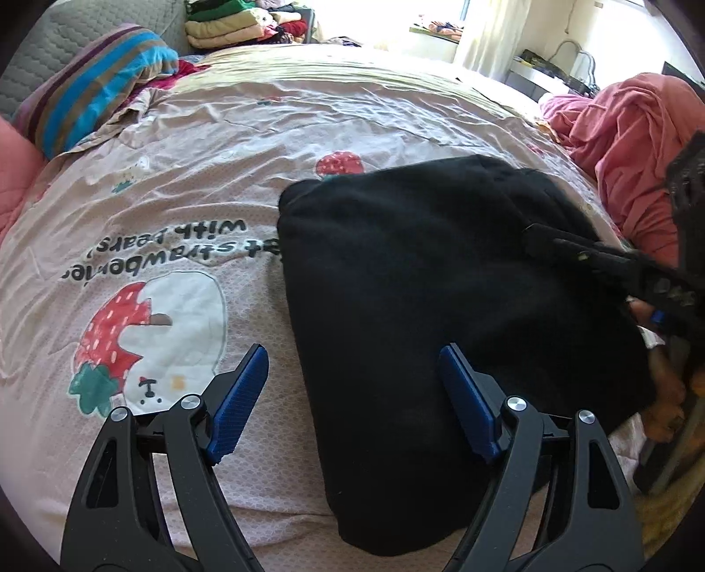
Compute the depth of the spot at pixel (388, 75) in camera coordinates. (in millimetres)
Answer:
662mm
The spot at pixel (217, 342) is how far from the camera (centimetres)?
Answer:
16.8cm
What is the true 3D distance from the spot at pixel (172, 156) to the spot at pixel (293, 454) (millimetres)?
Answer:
377mm
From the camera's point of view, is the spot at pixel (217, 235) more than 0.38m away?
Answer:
nope
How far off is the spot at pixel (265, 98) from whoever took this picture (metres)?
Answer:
0.397m
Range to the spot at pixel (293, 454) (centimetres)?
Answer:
13.2cm
